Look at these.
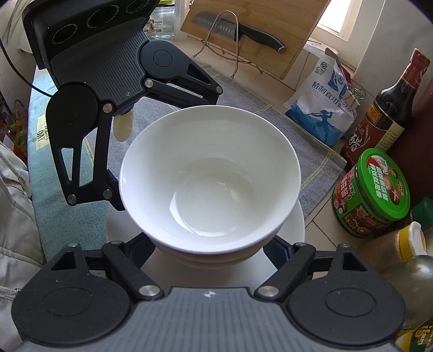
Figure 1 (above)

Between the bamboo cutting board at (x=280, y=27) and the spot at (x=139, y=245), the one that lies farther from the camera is the bamboo cutting board at (x=280, y=27).
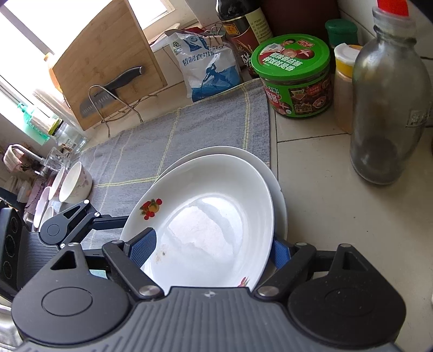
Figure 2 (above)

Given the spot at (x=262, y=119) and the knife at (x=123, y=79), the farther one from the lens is the knife at (x=123, y=79).
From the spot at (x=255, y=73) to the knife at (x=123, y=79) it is 262 mm.
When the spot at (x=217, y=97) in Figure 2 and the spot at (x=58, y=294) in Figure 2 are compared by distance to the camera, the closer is the spot at (x=58, y=294) in Figure 2.
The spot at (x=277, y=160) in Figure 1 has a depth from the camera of 119 mm.
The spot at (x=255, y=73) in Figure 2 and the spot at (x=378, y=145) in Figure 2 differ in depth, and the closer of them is the spot at (x=378, y=145) in Figure 2.
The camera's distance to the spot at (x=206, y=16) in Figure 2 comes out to 284 mm.
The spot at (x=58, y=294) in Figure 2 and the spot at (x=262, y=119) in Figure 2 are 276 mm apart.
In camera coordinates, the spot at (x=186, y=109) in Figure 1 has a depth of 129 mm.
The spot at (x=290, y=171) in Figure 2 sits 206 mm from the camera.
